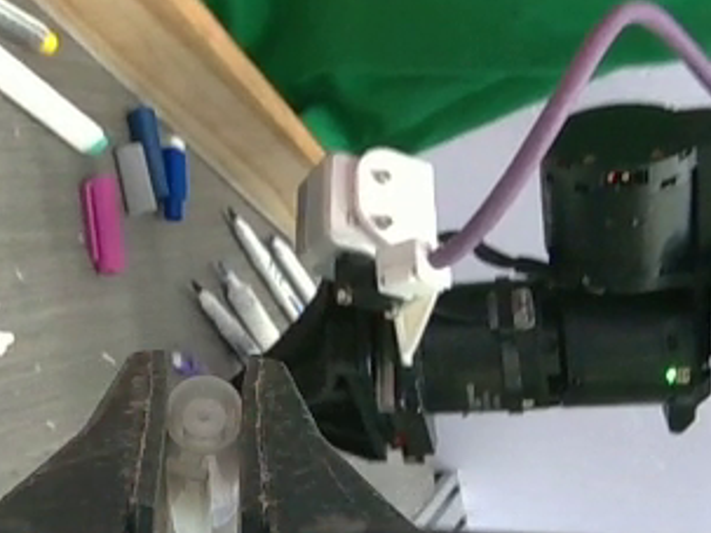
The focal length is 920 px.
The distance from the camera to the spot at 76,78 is 37.9 centimetres.
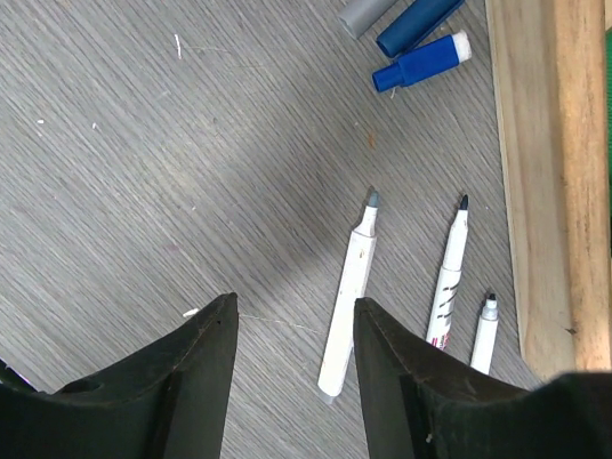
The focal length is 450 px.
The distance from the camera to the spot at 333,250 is 22.0 centimetres.
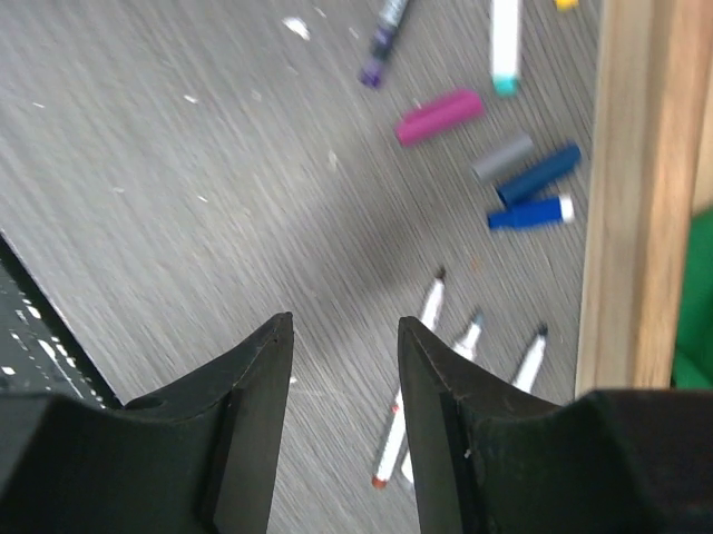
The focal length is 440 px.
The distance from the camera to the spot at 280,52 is 21.2 centimetres.
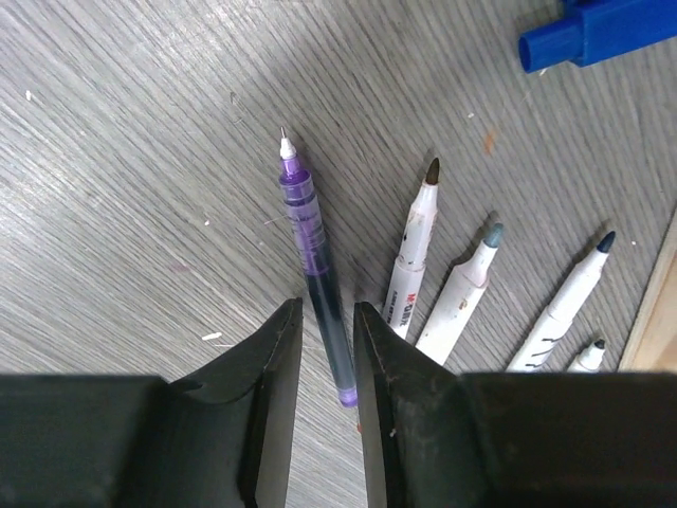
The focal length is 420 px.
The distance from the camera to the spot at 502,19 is 9.7 centimetres.
